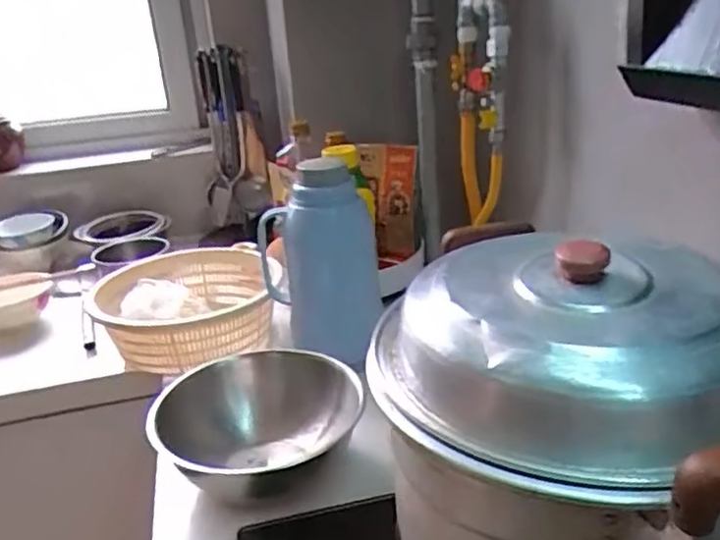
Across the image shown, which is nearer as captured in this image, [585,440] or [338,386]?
[585,440]

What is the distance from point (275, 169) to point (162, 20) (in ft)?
2.131

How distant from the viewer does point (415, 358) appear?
0.423m

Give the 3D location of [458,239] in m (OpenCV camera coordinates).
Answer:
(0.083, -0.026, 0.554)

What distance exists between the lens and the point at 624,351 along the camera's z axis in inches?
13.39

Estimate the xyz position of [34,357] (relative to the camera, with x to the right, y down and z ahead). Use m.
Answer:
(-0.596, 0.161, 1.194)

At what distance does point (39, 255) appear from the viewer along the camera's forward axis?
1.277m

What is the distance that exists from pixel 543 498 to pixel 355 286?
65.5 cm

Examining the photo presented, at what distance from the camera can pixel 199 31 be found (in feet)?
4.987

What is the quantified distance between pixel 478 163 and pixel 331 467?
25.12 inches

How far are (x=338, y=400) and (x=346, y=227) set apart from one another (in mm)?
248

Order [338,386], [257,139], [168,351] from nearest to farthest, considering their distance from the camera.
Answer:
[338,386] < [168,351] < [257,139]

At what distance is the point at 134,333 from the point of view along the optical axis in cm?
87.7

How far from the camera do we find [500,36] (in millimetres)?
943

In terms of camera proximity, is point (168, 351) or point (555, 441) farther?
point (168, 351)

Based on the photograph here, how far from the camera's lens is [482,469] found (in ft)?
1.106

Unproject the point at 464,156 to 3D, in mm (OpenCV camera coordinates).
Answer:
(176, -192, 1103)

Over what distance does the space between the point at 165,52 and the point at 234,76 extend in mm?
245

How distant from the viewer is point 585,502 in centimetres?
31.5

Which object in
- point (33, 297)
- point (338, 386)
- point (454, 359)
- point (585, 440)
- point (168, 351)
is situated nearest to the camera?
point (585, 440)

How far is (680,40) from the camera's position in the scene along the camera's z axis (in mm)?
626

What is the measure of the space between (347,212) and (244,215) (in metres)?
0.613

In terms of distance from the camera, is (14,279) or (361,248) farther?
(14,279)
